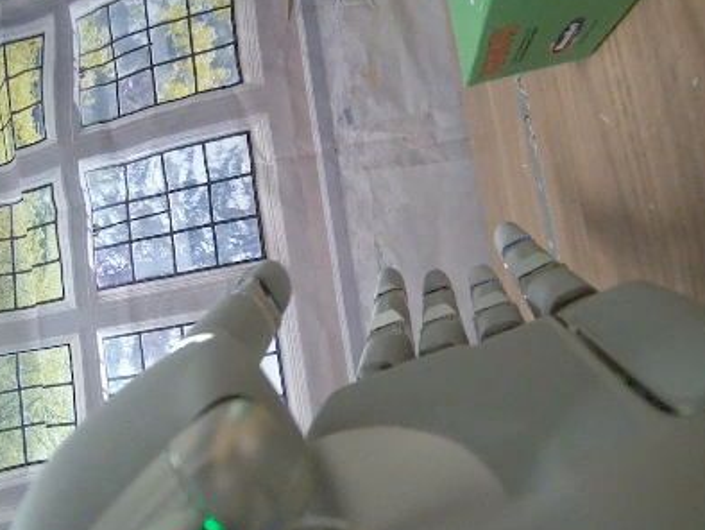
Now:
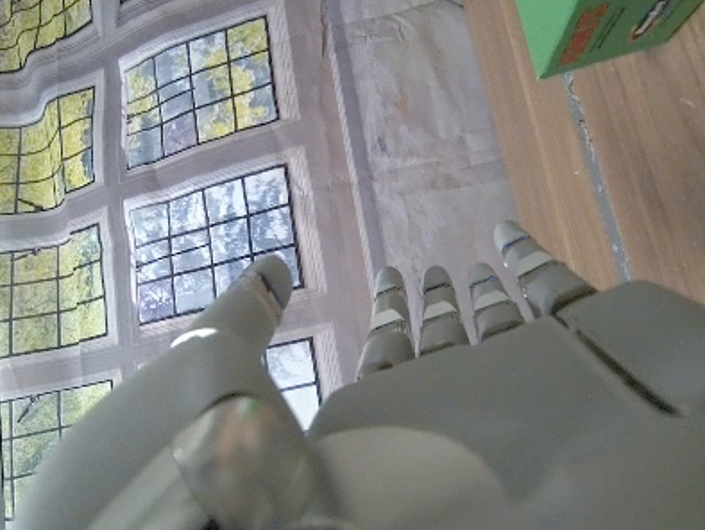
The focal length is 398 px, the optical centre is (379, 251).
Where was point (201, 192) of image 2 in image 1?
[159, 156]
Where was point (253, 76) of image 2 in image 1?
[214, 34]
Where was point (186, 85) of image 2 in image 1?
[144, 39]
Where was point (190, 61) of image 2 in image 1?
[147, 13]
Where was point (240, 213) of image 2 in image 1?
[201, 181]
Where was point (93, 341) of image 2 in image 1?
[50, 304]
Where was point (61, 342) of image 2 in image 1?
[17, 304]
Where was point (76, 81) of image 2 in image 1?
[22, 27]
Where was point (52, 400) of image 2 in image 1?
[10, 362]
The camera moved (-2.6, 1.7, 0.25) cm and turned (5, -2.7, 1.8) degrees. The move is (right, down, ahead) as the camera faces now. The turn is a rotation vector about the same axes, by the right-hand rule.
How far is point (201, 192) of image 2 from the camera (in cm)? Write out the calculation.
Match in image 1: (159, 156)
Lens distortion: small, but non-square pixels can throw off triangulation
Estimated depth ≈ 62.0 cm
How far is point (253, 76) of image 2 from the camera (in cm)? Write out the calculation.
Match in image 1: (214, 34)
Lens distortion: small, but non-square pixels can throw off triangulation
Estimated depth ≈ 61.5 cm
